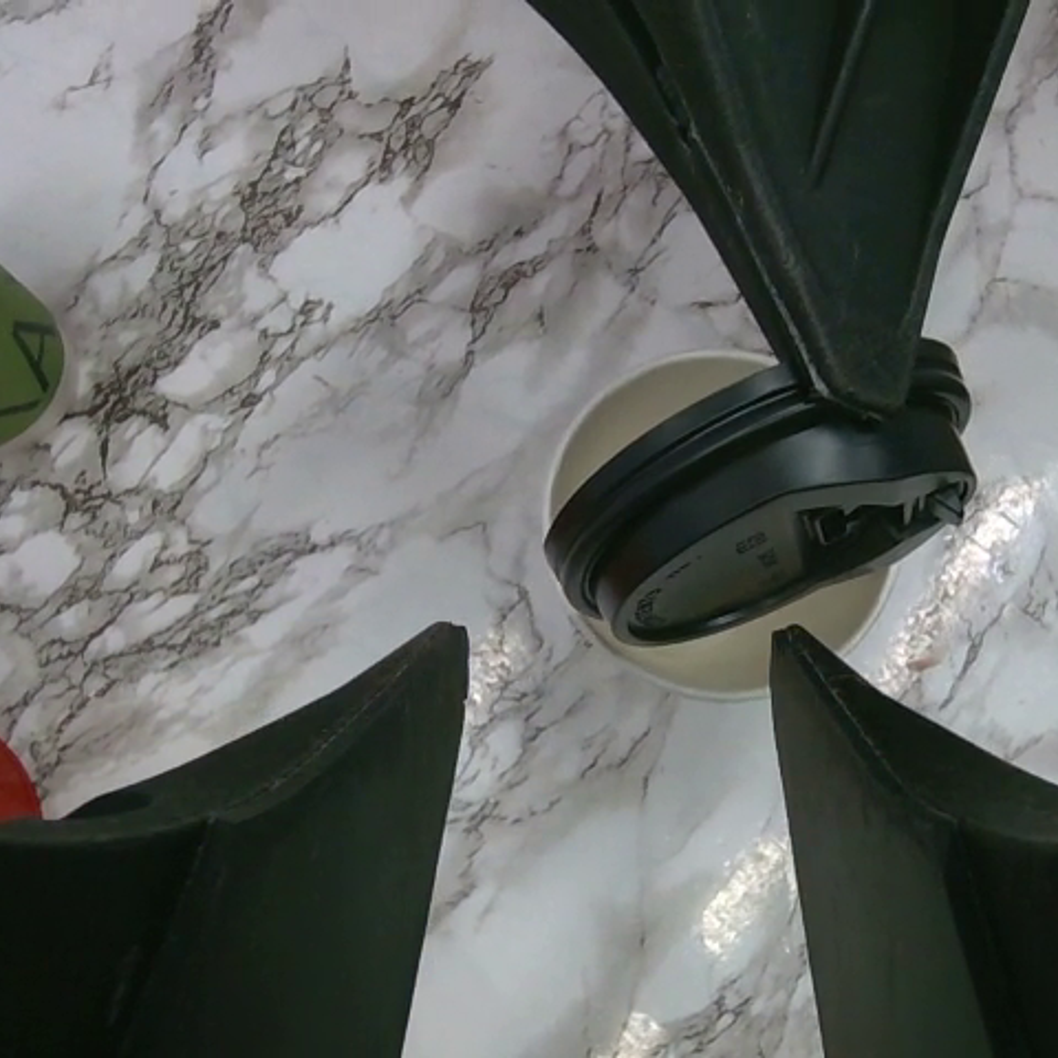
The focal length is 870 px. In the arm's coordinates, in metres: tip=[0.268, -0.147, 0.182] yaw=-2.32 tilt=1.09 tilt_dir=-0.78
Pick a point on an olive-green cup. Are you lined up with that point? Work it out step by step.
Olive-green cup: pixel (3, 351)
Where the gripper would land if it went straight down: (611, 691)
Error right in the image ≈ -0.192 m
Error up in the image ≈ 0.103 m
Image right, in the arm's axes = (cos(yaw), sin(yaw)) = (cos(-2.32), sin(-2.32)) = (-0.681, -0.732)
Image up, in the arm's axes = (-sin(yaw), cos(yaw)) = (0.732, -0.681)
Move = error right × image right + error up × image up = -0.192 × (-0.681, -0.732) + 0.103 × (0.732, -0.681) = (0.206, 0.070) m
Goal = tip + move = (0.268, -0.147) + (0.206, 0.070) = (0.474, -0.077) m
Length of the move = √(0.206² + 0.070²) = 0.218 m
Lined up (within 0.02 m)? 0.218 ≥ 0.02, so no
